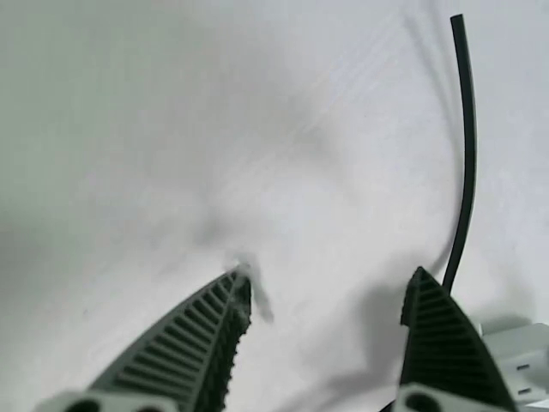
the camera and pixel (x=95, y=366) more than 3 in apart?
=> Yes
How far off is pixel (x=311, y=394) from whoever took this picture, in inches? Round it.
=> Pixel (x=311, y=394) sits about 6 in away.
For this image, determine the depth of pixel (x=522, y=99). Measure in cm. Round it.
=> That's 17 cm.
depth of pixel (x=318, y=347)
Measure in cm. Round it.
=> Around 16 cm.
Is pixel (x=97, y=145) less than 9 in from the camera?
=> Yes
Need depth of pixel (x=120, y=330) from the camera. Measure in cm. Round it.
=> Maybe 14 cm.
